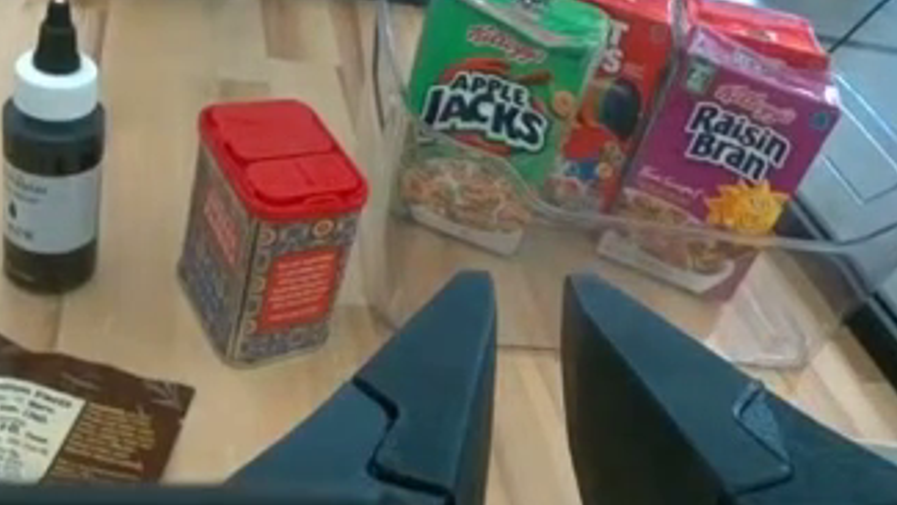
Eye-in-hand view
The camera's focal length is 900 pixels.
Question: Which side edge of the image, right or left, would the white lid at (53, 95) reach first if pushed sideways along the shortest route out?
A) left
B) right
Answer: A) left

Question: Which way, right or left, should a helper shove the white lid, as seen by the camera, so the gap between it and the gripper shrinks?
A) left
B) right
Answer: B) right

